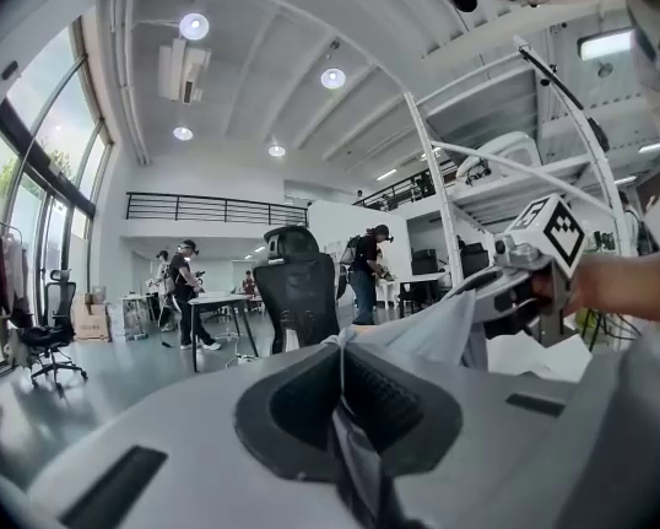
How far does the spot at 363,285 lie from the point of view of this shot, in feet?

The depth of the spot at 363,285 is 7.0 ft.

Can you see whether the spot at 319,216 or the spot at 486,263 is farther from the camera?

Between the spot at 319,216 and the spot at 486,263, the object deeper in the scene is the spot at 319,216.

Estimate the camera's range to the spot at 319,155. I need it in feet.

The distance between the lens and the spot at 319,155 is 23.5 ft.

